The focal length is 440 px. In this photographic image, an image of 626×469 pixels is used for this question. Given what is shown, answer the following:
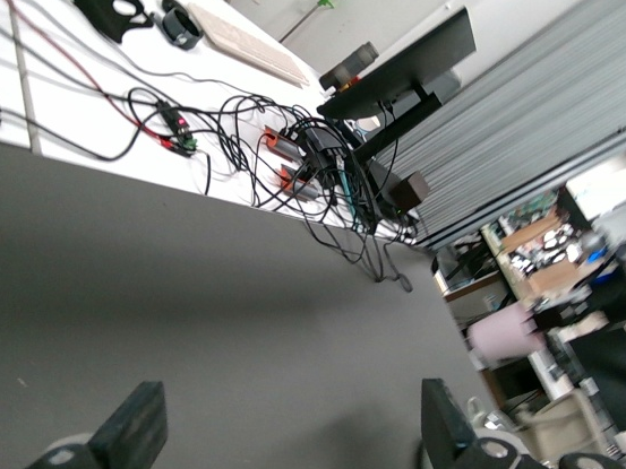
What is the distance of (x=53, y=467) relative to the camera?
0.10 meters

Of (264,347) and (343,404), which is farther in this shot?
(343,404)

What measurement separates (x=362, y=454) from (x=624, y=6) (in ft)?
8.15

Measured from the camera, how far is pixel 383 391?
0.80 meters

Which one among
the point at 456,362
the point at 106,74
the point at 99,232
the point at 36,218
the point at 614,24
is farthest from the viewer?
the point at 614,24

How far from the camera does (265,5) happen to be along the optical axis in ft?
7.97

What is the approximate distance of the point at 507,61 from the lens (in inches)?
94.57

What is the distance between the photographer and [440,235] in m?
1.40

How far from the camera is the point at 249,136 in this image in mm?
909

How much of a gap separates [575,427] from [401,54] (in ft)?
5.87

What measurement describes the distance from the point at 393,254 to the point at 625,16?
6.269 ft

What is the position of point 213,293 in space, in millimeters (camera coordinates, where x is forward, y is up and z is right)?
(592, -79, -134)

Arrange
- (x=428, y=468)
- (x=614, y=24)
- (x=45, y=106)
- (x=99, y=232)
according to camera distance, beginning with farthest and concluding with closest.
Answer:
(x=614, y=24), (x=428, y=468), (x=45, y=106), (x=99, y=232)

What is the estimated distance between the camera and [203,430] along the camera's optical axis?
0.47 meters

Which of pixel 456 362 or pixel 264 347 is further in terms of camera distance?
pixel 456 362

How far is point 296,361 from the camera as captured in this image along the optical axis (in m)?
0.66

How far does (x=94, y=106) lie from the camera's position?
1.976 feet

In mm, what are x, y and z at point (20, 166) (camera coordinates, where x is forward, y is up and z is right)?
(466, 71, -307)

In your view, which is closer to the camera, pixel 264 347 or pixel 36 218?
pixel 36 218

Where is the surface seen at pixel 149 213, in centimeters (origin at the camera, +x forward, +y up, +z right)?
(57.7, 2.8, -21.3)

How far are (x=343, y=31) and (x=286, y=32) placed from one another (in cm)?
37.7

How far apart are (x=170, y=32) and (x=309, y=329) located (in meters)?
0.62

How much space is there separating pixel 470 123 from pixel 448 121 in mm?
132
